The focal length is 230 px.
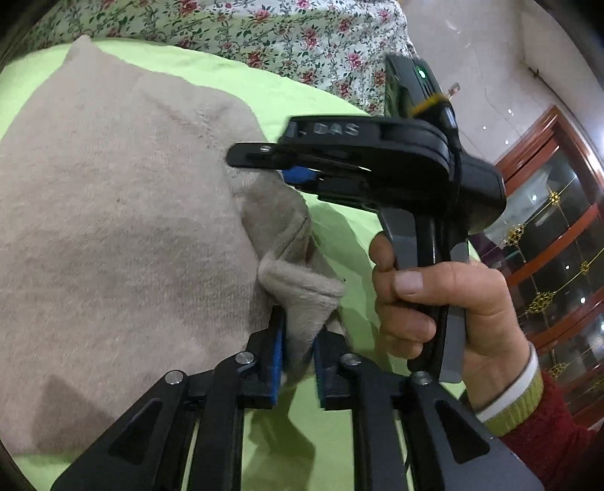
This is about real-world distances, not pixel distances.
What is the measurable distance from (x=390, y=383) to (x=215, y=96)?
250 mm

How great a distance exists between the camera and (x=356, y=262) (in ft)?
0.749

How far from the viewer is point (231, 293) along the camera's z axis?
125mm

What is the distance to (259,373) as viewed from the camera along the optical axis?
7.5cm

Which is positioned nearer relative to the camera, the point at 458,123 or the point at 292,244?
the point at 292,244

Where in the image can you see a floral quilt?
(264, 30)

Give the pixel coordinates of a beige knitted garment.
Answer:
[113, 208]

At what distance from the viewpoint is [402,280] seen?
4.16 inches

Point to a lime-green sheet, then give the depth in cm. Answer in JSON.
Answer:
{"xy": [264, 87], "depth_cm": 31.7}

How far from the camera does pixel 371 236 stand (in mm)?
268

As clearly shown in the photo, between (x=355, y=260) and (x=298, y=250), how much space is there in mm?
104

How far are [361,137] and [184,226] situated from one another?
108mm

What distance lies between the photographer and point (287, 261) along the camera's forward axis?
13.6 cm

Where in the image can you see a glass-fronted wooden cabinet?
(547, 246)

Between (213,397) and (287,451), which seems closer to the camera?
(213,397)

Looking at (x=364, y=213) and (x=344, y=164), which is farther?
(x=364, y=213)

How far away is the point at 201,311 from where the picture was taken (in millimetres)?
117

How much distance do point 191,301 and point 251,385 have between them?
0.218ft

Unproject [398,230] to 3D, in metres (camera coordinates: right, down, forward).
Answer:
(0.054, -0.013, 0.116)

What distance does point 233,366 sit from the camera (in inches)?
2.95

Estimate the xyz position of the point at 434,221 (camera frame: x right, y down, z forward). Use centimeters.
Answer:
(7.3, -1.8, 10.9)
